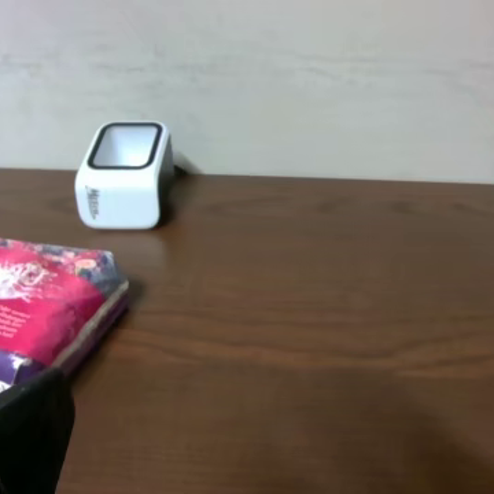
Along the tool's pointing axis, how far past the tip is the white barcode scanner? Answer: Looks like 0.385 m.
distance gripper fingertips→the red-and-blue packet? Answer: Around 0.254 m, I'd say.
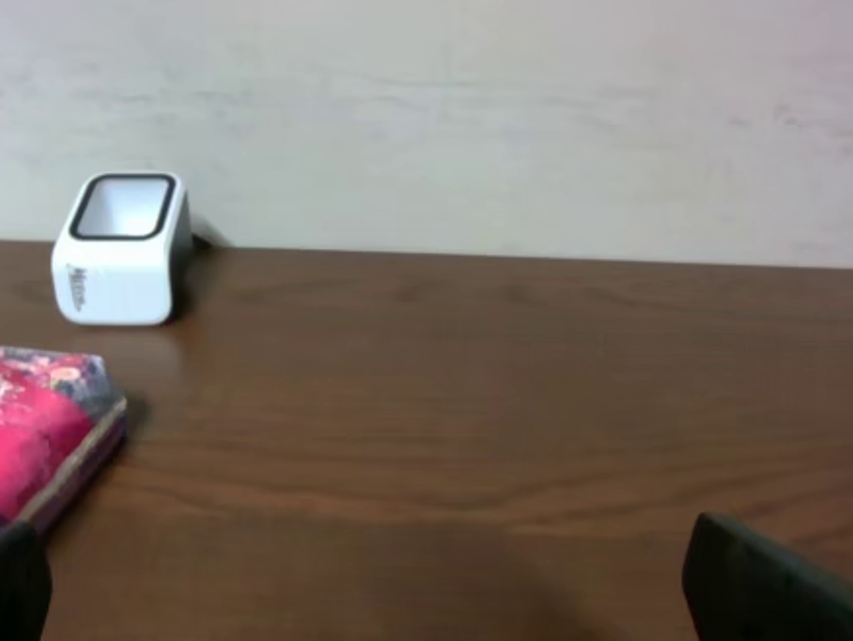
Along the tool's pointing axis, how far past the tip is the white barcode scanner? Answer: Looks like 0.368 m.
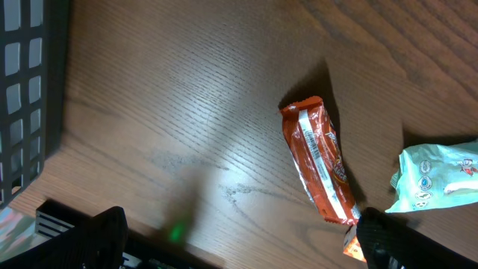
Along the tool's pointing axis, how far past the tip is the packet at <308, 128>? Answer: Looks like 0.143 m.
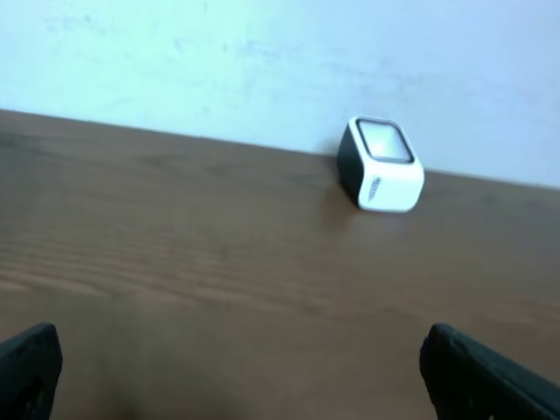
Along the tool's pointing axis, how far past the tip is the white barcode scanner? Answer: Looks like 0.374 m.
